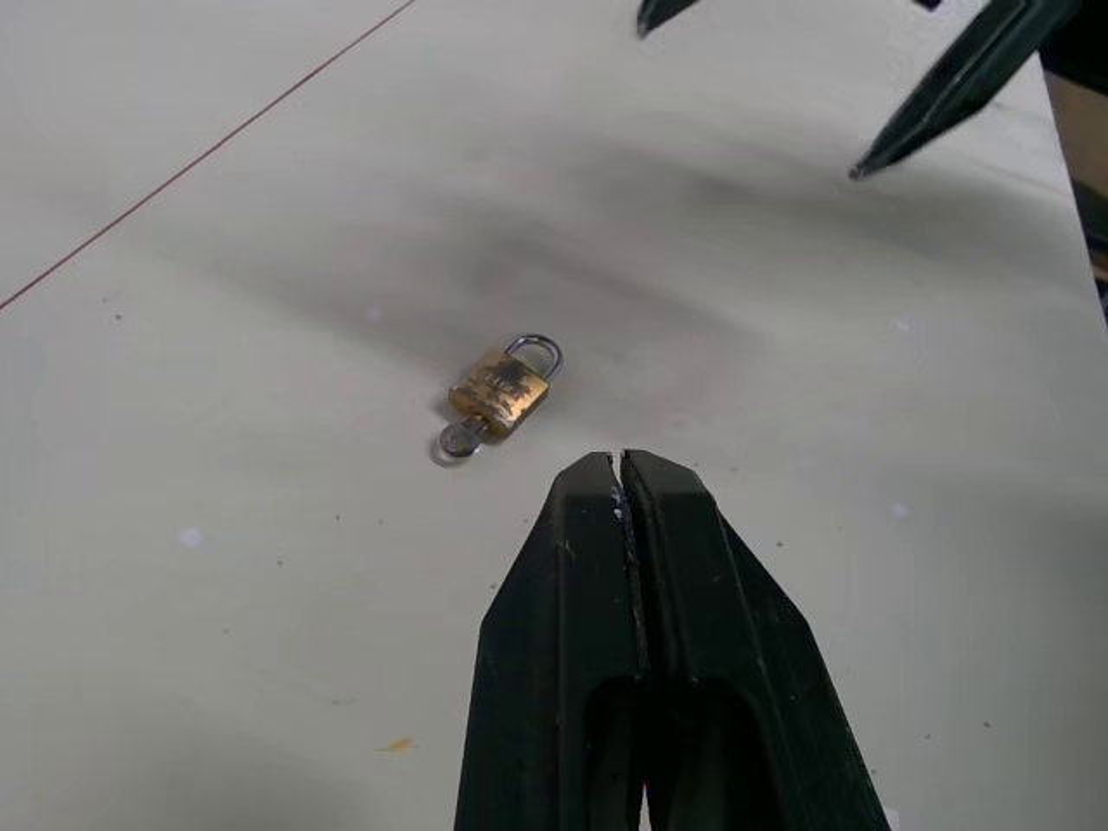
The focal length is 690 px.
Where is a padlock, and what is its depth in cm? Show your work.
Location: (497, 393)
Endpoints: (470, 368), (522, 420)
Apparent span = sqrt((522 - 470)^2 + (420 - 368)^2) = 74 px
True span: about 2.3 cm
Depth = focal length * true span / apparent span = 690 * 2.3 / 74 = 21.4 cm
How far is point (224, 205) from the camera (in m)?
0.237
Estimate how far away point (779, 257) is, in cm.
27.2
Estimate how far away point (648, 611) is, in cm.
6.7
